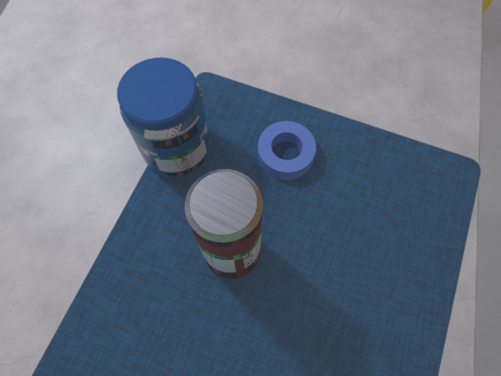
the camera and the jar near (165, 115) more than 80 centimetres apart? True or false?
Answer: False
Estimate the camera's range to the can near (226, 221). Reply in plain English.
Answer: I'd estimate 27.9 centimetres.
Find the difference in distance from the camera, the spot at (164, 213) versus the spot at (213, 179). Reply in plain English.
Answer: About 13.3 centimetres.
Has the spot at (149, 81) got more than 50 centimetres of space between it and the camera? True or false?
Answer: False
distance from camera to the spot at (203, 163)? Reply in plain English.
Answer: Roughly 44.5 centimetres.
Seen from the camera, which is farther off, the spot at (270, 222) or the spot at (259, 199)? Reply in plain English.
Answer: My answer is the spot at (270, 222).
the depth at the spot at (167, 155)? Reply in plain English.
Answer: Somewhere near 39.2 centimetres.
